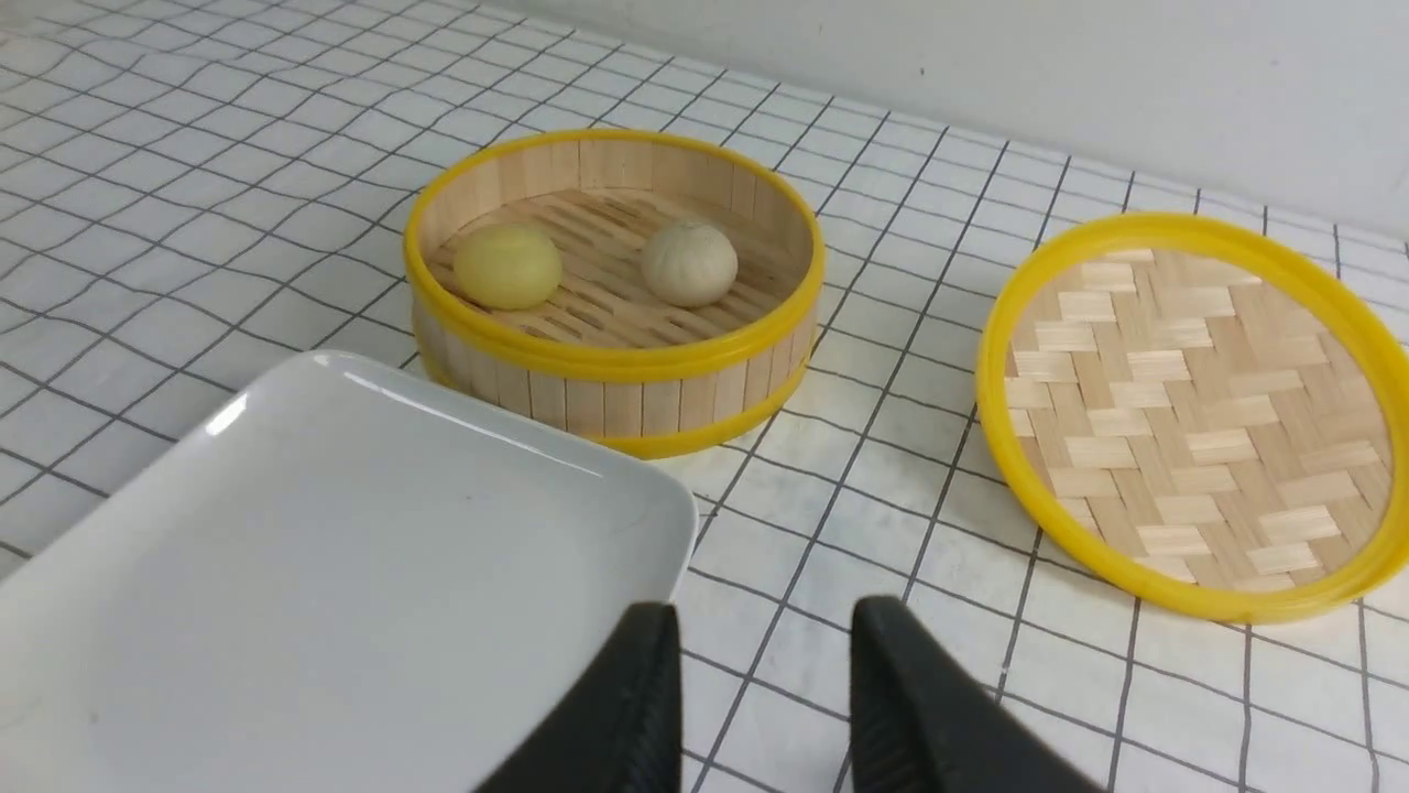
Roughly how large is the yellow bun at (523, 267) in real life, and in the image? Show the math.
Actual size ≈ 5.6 cm
Endpoints: (454, 267), (561, 267)
Apparent size = 561 − 454 = 107 px
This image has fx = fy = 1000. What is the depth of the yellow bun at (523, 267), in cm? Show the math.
Depth = focal length × actual size ÷ apparent size = 1000 × 5.6 ÷ 107 = 52.3 cm
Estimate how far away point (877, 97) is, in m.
0.823
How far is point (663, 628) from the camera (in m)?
0.107
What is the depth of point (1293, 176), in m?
0.728
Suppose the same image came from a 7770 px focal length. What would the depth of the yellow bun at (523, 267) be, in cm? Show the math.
Depth = focal length × actual size ÷ apparent size = 7770 × 5.6 ÷ 107 = 406.7 cm
